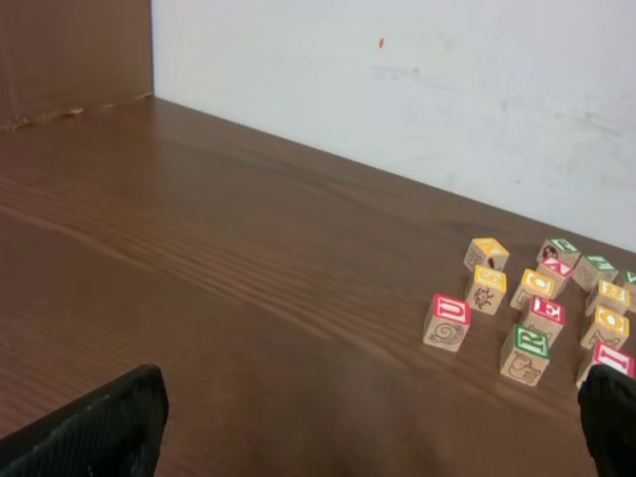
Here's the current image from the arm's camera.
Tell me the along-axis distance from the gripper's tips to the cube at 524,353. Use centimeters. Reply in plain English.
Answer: The fingertips would come level with the cube at 524,353 after a forward move of 18.1 cm.
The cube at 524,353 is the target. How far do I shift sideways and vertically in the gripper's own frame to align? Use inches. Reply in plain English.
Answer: In the gripper frame, pointing the fingers straight at the cube at 524,353 calls for a shift of 4.5 in right and 5.8 in down.
